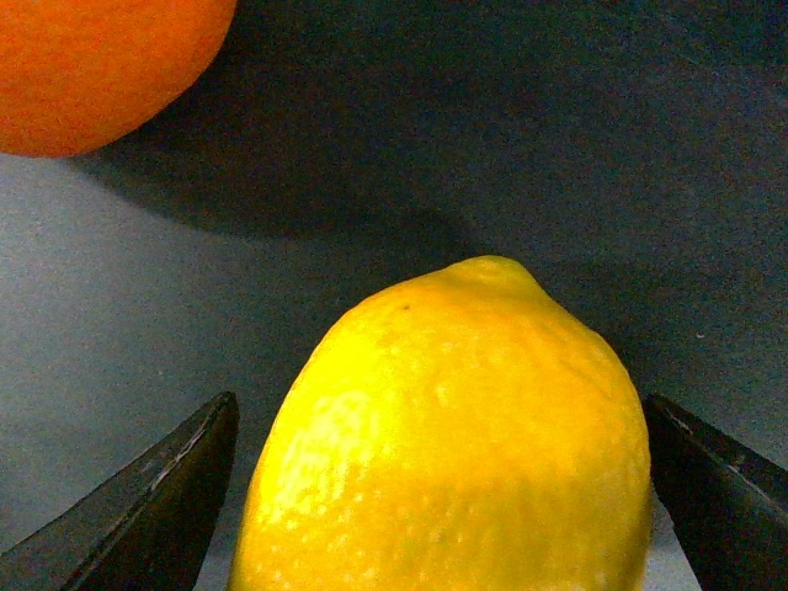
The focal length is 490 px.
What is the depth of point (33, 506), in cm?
12.1
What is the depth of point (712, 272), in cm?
11.9
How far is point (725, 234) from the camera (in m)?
0.119
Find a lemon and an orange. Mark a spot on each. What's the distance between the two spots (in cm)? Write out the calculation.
Lemon: pixel (450, 431), depth: about 6.3 cm
Orange: pixel (100, 63), depth: about 8.0 cm
Offset in the image plane: about 7.9 cm
Depth offset = 8.0 - 6.3 = 1.7 cm
Distance = sqrt(offset in the image plane^2 + depth offset^2) = sqrt(7.9^2 + 1.7^2) = 8.1 cm
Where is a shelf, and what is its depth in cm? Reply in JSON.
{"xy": [554, 161], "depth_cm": 12.1}
